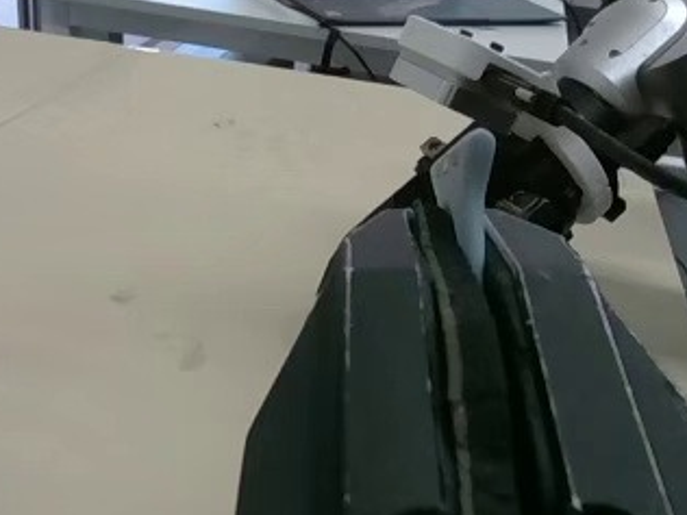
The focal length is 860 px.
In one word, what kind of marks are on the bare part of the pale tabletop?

Smudges

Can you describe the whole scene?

A dark gripper with angled panels extends over a mostly bare, cream-coloured tabletop. A pale blue piece sticks up between its panels, and a white and silver robot arm with a black cable is at the upper right. Another surface with some dark items and cables is in the background.

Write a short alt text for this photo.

A dark, angular gripper reaches over a pale tabletop, with a white and silver robot arm beside it.

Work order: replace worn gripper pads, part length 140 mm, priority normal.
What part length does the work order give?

The work order gives a part length of 140 mm.

Say which is nearer to the lens: the point at column 464, row 192 or the spot at pixel column 264, row 14.

the point at column 464, row 192

